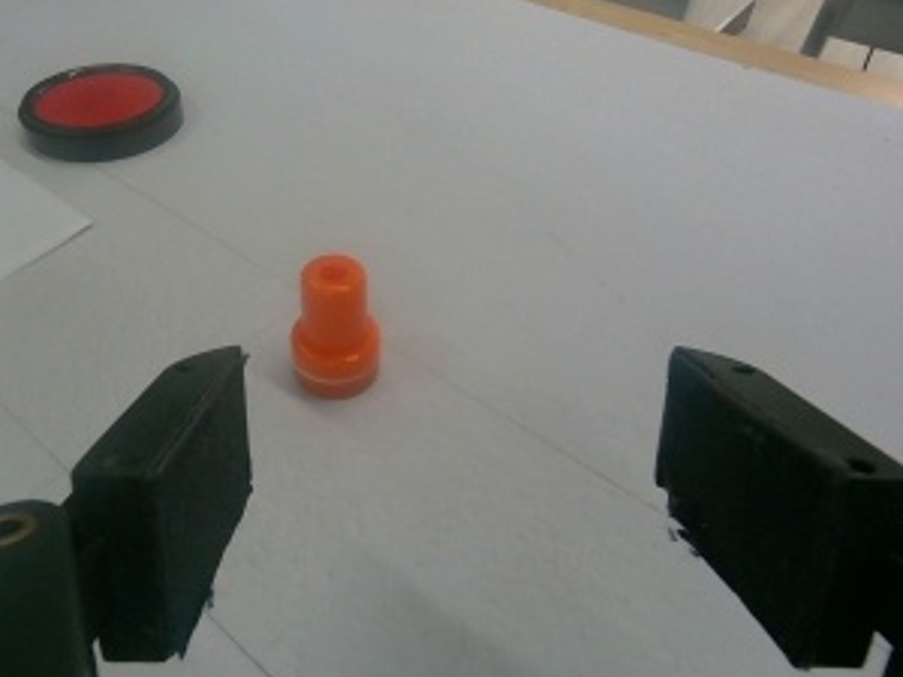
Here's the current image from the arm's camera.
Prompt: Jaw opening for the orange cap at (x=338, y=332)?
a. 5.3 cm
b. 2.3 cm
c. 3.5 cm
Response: b

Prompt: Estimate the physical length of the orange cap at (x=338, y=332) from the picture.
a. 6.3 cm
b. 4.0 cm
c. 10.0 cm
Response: b

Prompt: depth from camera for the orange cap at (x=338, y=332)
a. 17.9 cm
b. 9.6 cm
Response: a

